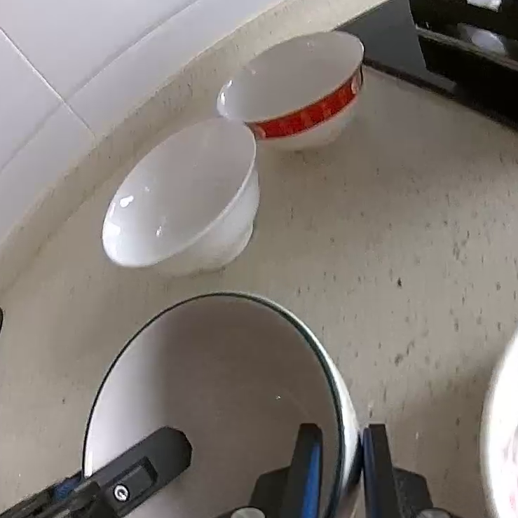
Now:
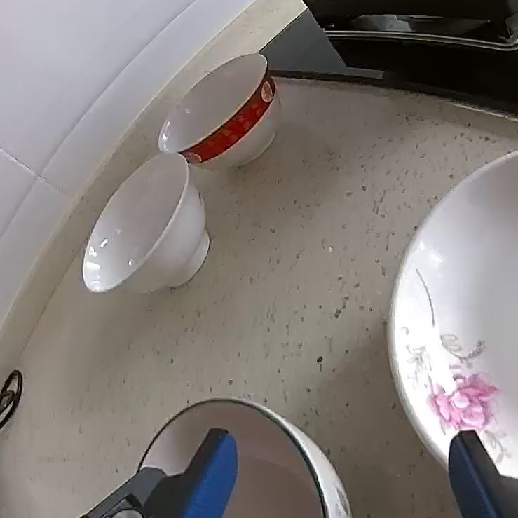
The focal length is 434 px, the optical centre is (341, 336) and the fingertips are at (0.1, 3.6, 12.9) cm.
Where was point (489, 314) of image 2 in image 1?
out of view
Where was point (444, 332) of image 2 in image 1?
out of view
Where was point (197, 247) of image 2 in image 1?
[242, 236]
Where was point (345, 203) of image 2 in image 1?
[422, 235]
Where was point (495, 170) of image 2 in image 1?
out of view
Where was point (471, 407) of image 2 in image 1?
out of view
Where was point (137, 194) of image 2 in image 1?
[181, 156]
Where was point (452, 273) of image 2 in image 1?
out of view
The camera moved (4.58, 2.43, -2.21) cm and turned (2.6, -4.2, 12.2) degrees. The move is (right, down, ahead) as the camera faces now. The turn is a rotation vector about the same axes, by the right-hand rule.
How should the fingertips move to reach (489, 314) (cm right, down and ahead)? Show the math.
In image 1: out of view, so can't triangulate
Depth by eye ≈ 16.2 cm
Right of the camera ≈ 5.8 cm
Down from the camera ≈ -0.9 cm
Offset = (right, down, depth) - fingertips = (5.8, -0.9, 16.2) - (0.1, 3.6, 12.9) = (5.7, -4.5, 3.3) cm
Between the fingers? no
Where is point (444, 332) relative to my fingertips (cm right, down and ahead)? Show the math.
In image 1: out of view, so can't triangulate
Depth by eye ≈ 16.0 cm
Right of the camera = (x - centre x) · depth / focal length = (444 - 341) · 16.0 / 434 = 3.8 cm
Down from the camera = (y - centre y) · depth / focal length = (332 - 336) · 16.0 / 434 = -0.1 cm
Offset = (right, down, depth) - fingertips = (3.8, -0.1, 16.0) - (0.1, 3.6, 12.9) = (3.7, -3.7, 3.1) cm
Between the fingers? no
